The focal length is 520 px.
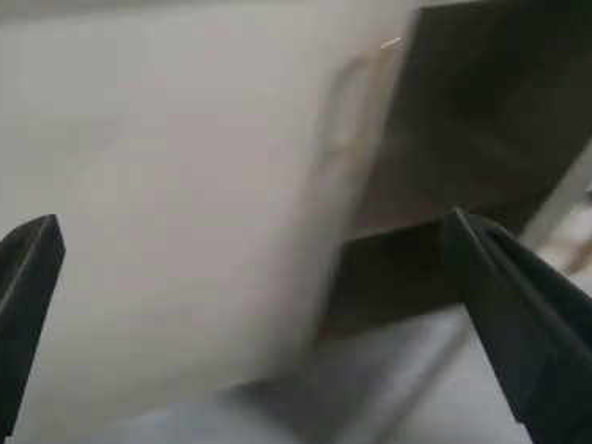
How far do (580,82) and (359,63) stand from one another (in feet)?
1.46

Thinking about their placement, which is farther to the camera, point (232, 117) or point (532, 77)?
point (532, 77)

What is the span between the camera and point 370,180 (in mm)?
741

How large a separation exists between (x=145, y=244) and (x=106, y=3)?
23.6cm

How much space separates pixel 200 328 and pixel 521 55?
1.971 feet

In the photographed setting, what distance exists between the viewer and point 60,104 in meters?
0.32

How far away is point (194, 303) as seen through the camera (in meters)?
0.59

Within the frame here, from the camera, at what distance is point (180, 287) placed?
55.6 centimetres

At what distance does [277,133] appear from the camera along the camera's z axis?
44.7cm

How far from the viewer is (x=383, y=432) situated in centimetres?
91.1

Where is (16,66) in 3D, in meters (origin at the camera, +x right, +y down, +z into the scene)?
(-0.166, -0.093, 0.290)

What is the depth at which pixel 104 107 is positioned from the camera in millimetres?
342

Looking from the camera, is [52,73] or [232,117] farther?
[232,117]

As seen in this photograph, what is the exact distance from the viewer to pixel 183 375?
716mm

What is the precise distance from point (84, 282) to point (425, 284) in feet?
2.23

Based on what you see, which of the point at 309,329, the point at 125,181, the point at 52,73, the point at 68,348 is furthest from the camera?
the point at 309,329

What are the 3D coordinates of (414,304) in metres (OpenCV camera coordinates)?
(0.208, 0.149, 0.955)

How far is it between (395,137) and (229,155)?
1.455 ft

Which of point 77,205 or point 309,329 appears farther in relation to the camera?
point 309,329

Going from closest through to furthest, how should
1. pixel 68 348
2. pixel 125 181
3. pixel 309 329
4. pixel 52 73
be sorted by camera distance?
pixel 52 73 < pixel 125 181 < pixel 68 348 < pixel 309 329

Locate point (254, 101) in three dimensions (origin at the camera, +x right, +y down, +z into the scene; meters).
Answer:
(-0.034, -0.094, 0.406)

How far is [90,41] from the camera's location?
0.30 metres

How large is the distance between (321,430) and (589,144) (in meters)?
0.59
